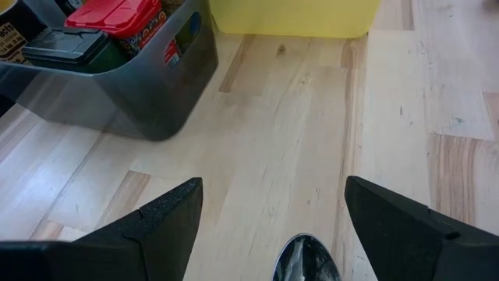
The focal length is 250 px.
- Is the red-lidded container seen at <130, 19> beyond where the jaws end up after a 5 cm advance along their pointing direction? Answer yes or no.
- yes
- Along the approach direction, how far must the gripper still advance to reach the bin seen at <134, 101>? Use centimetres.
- roughly 8.2 cm
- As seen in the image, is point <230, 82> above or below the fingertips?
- above
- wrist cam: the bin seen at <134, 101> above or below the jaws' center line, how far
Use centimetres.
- 2.3 cm up
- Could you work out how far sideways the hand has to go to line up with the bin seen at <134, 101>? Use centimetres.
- 9.4 cm to the left
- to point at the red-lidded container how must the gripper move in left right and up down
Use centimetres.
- 9.3 cm to the left, 7.7 cm up
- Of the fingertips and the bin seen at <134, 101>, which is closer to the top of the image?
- the bin seen at <134, 101>
